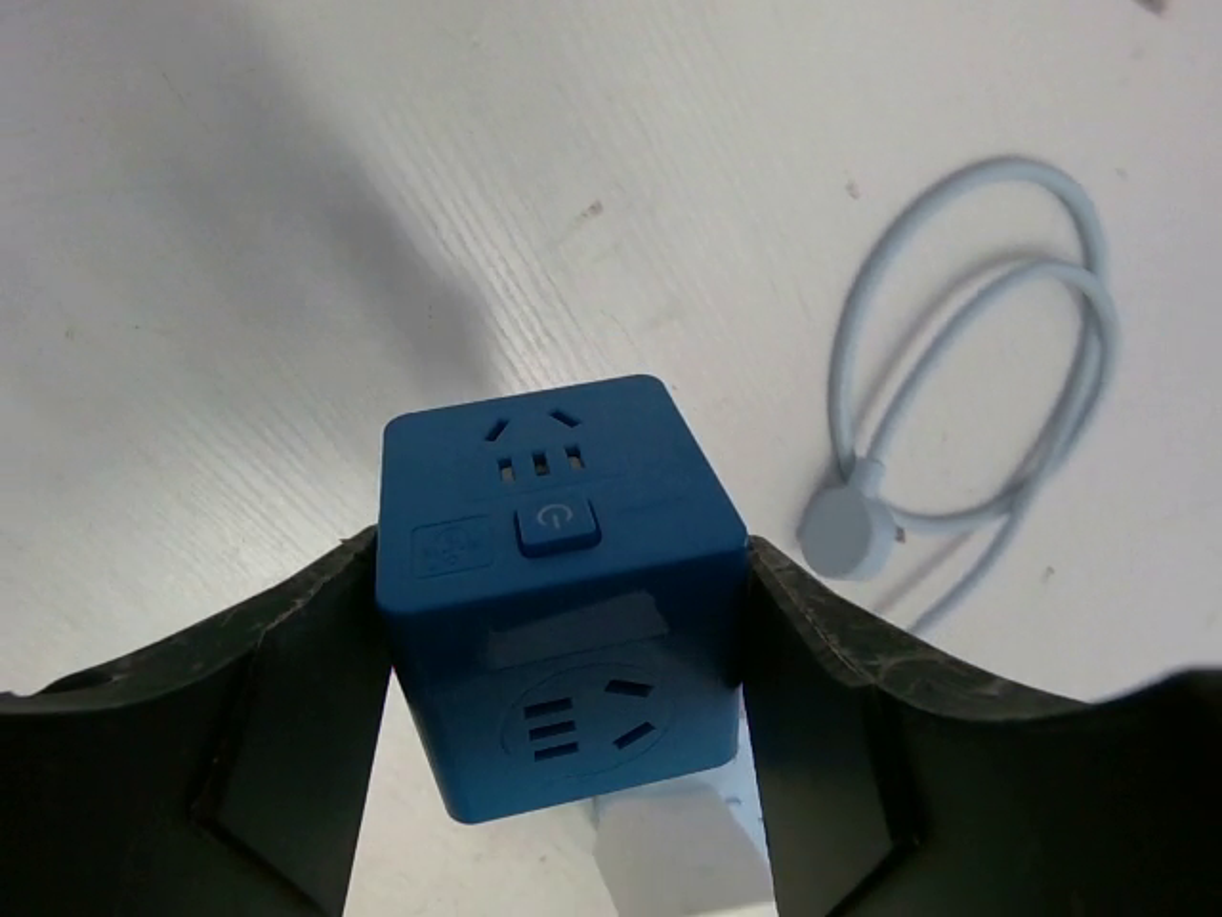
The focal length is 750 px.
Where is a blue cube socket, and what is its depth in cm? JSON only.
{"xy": [562, 533], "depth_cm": 11.6}
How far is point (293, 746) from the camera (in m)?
0.093
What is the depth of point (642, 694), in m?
0.130
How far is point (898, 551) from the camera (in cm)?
34.6
